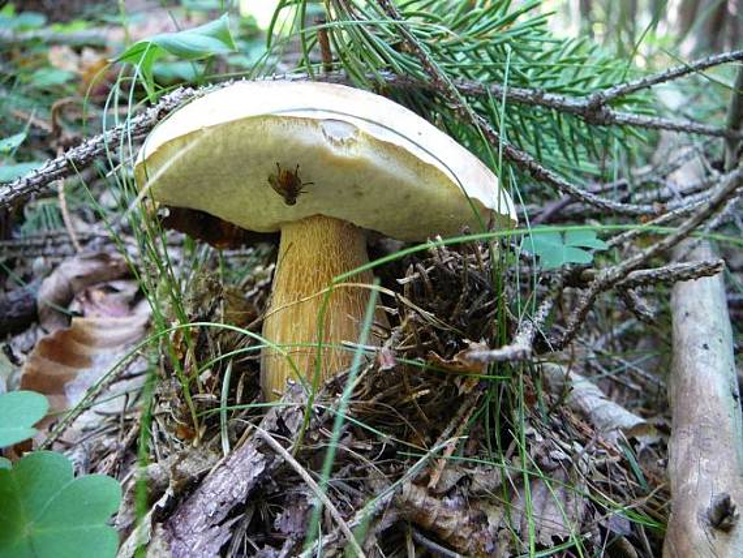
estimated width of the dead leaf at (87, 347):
3.3 cm
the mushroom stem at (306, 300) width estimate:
2.8 cm
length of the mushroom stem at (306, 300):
5.8 cm
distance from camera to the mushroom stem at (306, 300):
28.5 cm
